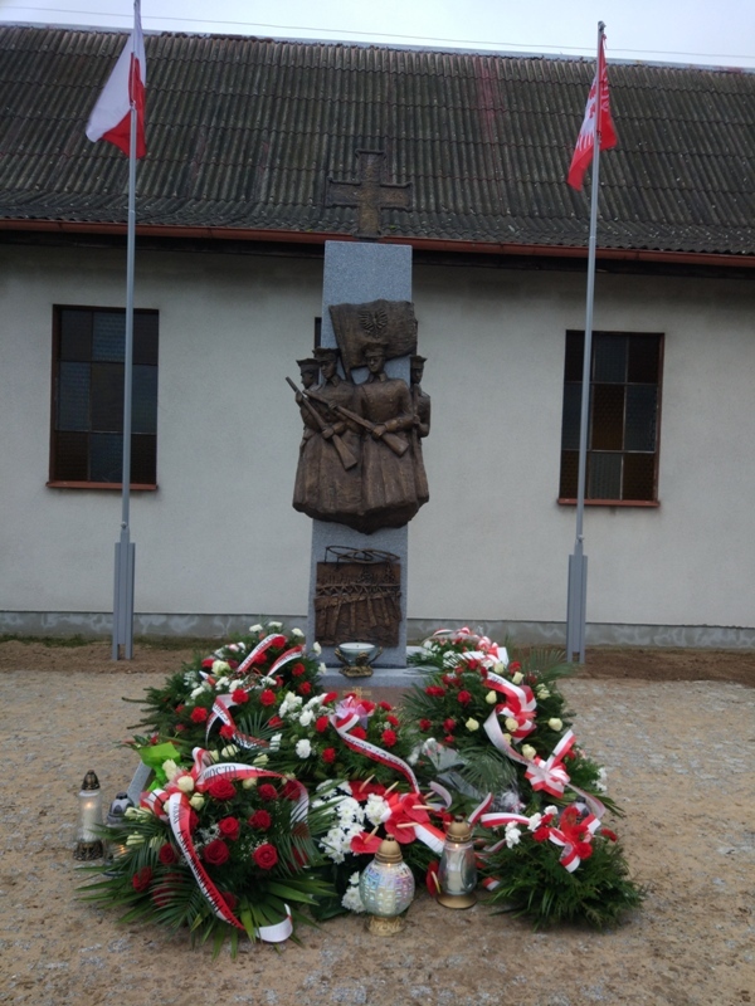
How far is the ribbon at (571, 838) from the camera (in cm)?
305.0
